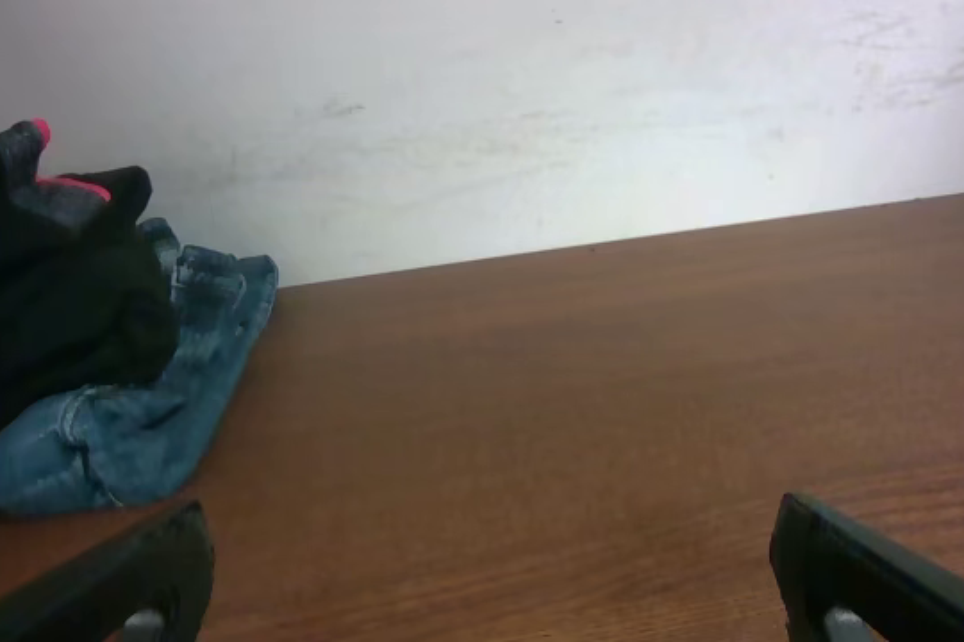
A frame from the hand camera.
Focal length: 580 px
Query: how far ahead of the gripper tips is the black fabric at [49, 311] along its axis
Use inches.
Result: 9.6 in
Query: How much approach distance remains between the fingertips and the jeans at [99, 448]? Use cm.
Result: 19.4 cm
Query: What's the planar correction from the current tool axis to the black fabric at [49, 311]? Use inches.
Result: left by 10.7 in, then down by 2.9 in
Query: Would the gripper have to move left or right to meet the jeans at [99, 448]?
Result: left
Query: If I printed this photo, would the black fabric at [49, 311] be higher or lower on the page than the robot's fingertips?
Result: higher
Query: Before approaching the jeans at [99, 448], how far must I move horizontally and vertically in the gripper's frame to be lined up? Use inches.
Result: left by 9.0 in, then down by 5.4 in
